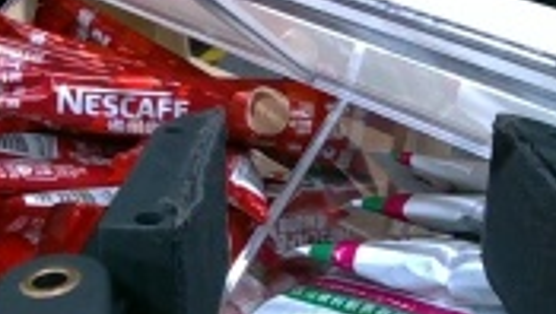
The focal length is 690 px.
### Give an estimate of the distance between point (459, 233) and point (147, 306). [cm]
roughly 12.7 cm

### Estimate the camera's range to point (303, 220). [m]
roughly 0.198 m

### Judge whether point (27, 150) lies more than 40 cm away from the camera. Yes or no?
no

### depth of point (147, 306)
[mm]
roughly 76 mm

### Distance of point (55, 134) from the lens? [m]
roughly 0.235 m

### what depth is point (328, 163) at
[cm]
roughly 21.5 cm

